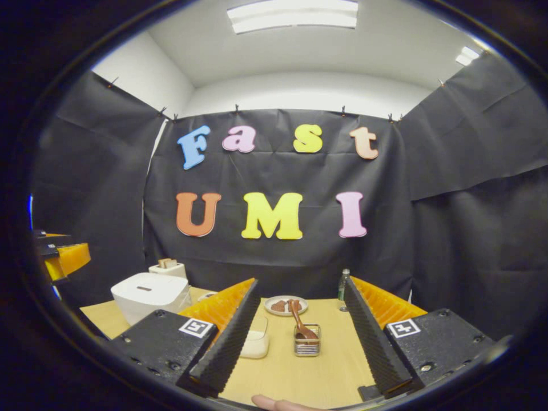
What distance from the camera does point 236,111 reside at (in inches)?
45.65

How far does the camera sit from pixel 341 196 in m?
0.984

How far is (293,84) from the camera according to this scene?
159.4 centimetres

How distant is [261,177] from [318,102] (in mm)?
914

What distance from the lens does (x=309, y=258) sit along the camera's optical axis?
36.91 inches

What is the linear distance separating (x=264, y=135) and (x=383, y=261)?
1.161 meters

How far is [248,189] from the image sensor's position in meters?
1.077

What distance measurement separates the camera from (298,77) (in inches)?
63.41

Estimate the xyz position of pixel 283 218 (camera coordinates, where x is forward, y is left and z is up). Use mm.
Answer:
(1021, -52, -85)

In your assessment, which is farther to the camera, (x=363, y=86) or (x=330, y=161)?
(x=363, y=86)

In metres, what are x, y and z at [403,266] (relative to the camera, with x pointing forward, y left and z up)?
(0.835, -0.767, -0.419)

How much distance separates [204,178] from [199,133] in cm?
40.0

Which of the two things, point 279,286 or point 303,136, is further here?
point 303,136

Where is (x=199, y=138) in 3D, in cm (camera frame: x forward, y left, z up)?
(113.2, 53.9, 52.9)

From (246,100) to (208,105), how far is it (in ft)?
1.507

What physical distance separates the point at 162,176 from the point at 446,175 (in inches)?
67.07

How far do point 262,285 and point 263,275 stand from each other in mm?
66

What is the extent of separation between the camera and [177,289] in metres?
0.463

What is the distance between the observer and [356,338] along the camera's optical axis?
15.52 inches

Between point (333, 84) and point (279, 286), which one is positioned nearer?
point (279, 286)

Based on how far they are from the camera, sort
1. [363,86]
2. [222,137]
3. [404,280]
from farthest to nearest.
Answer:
[363,86]
[222,137]
[404,280]

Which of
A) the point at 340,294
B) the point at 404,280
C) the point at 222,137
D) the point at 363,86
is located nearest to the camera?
the point at 340,294

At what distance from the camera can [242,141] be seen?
112.0 centimetres
